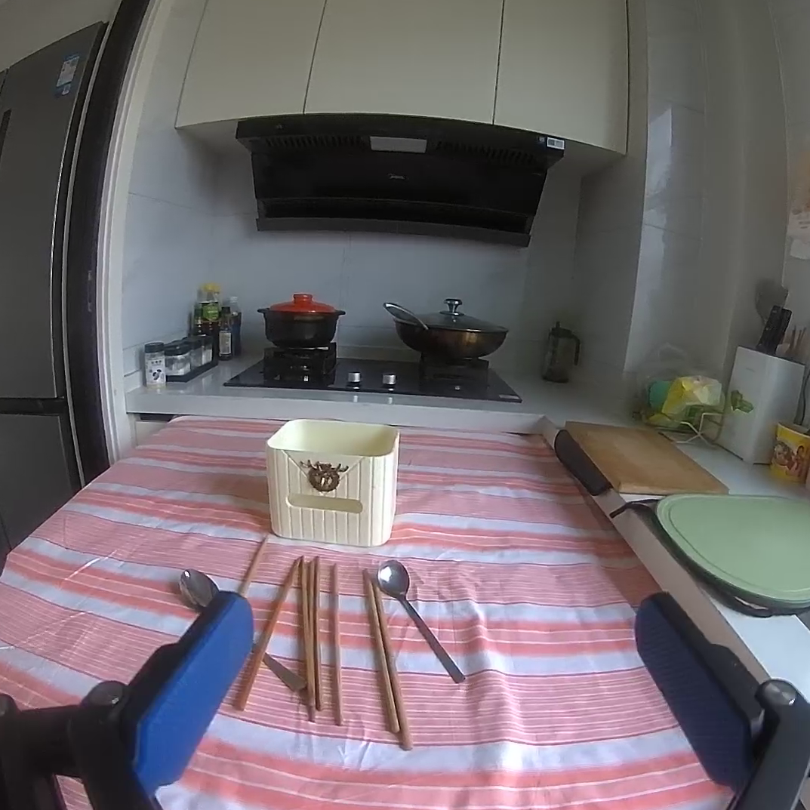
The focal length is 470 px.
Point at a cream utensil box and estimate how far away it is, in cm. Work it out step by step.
Location: (331, 474)
Opposite edges: (267, 478), (395, 486)
Size in the image = √((395 − 267)² + (486 − 478)²) = 128 px
Physical size ≈ 15.9 cm
Depth = focal length × physical size / size in the image = 470 × 15.9 / 128 = 58.4 cm
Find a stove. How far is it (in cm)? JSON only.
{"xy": [306, 368], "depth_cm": 120.2}
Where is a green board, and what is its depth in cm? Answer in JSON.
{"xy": [775, 552], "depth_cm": 47.8}
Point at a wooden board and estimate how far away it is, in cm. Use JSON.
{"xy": [637, 460], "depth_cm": 74.2}
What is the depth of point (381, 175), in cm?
116.0
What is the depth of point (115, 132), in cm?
64.1
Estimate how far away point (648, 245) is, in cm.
98.7
